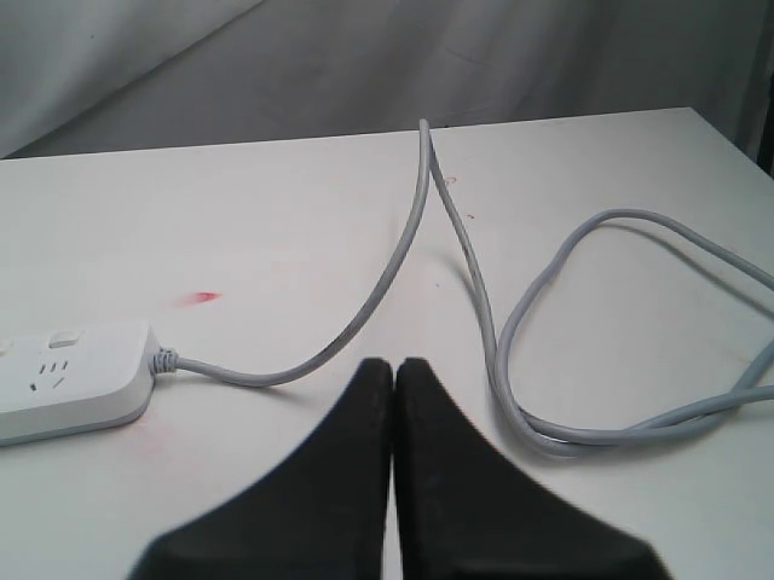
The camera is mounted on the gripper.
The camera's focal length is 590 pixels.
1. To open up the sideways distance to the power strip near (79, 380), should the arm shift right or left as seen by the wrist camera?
right
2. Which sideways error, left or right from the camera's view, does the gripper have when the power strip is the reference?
right
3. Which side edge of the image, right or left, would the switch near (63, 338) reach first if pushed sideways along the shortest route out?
left
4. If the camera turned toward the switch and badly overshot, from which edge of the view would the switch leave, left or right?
right
